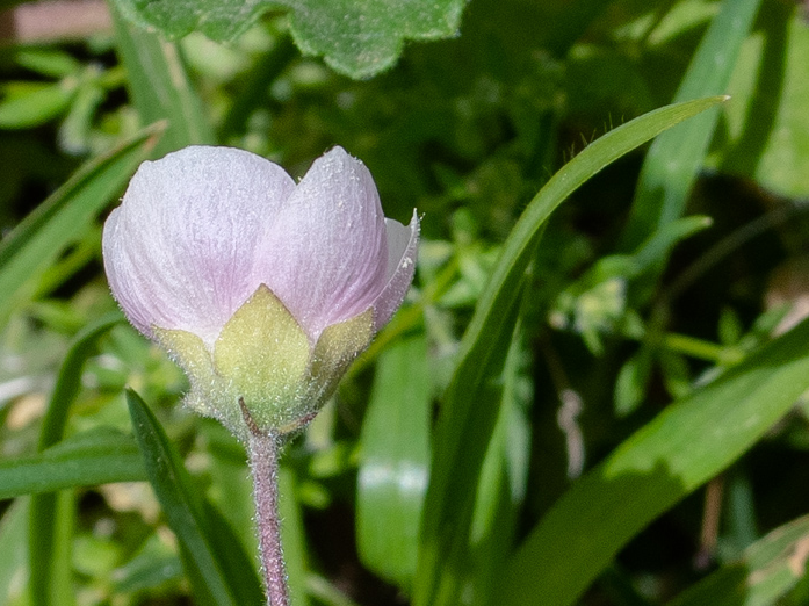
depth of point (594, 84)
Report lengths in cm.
~14.9cm
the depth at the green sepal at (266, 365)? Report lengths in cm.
~10.8cm
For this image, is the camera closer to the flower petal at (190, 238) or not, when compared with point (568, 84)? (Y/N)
Y
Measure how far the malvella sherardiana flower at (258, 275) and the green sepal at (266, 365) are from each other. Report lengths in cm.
~0.5cm
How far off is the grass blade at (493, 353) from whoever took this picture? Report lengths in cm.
~12.7cm
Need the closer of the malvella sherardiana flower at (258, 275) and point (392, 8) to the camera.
The malvella sherardiana flower at (258, 275)
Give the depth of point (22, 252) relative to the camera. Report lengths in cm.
~14.6cm
